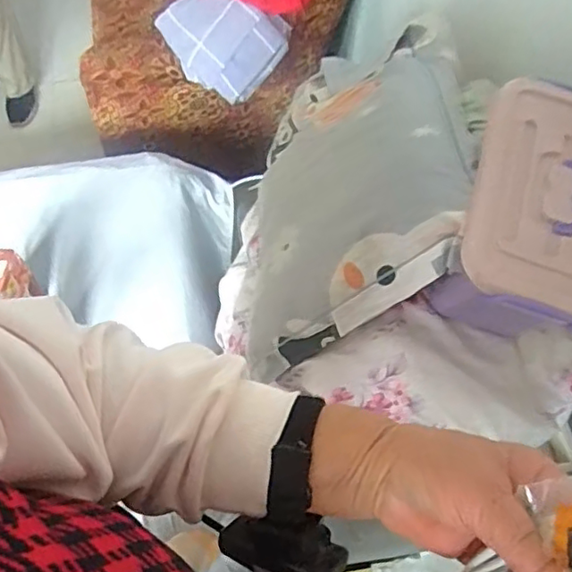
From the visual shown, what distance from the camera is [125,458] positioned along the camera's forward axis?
0.296 m

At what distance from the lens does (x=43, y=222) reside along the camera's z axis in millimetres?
1312

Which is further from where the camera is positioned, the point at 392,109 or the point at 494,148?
the point at 392,109

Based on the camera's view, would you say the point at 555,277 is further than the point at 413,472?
Yes

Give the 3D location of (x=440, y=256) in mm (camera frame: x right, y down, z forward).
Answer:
(165, -28, 675)

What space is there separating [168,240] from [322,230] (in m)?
0.621

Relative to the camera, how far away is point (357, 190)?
765 millimetres

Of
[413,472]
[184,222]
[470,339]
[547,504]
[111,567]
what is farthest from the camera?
[184,222]

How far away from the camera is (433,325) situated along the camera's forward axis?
29.65 inches

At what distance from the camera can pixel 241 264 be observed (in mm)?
1079

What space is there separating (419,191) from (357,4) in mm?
991

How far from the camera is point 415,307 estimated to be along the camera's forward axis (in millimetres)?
763

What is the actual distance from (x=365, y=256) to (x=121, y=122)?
0.968 m

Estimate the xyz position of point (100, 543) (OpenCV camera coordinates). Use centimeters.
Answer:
(-6.9, 9.5, 21.1)

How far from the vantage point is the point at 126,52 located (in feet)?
4.607

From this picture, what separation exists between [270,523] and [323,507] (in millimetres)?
30

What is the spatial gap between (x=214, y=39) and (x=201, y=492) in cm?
124.1

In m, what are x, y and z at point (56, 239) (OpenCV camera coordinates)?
(-0.498, -0.098, 1.313)

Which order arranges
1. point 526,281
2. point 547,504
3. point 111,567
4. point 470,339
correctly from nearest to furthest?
point 111,567
point 547,504
point 526,281
point 470,339

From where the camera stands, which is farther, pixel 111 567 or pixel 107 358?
pixel 107 358

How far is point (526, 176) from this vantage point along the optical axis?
2.267 feet

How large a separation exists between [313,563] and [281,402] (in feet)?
0.275

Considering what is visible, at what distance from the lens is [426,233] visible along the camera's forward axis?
0.680 meters
